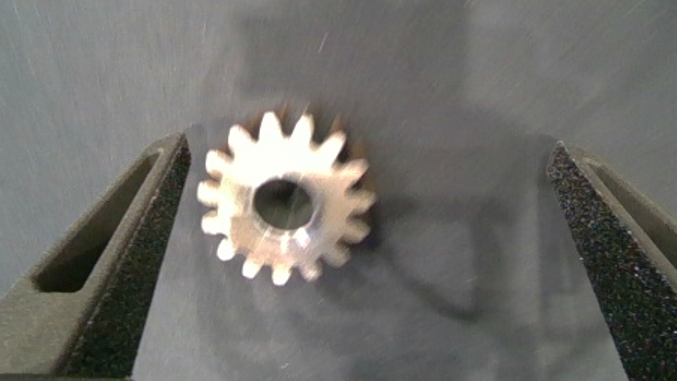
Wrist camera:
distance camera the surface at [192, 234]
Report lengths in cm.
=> Approximately 15.0 cm.
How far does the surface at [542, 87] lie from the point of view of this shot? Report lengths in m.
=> Approximately 0.135 m.
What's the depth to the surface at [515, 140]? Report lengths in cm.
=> Approximately 14.0 cm.
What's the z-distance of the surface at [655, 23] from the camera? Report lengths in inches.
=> Approximately 5.1 in.
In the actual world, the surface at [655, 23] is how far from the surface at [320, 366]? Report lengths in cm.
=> Approximately 14.2 cm.
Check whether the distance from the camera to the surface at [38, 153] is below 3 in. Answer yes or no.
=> No.
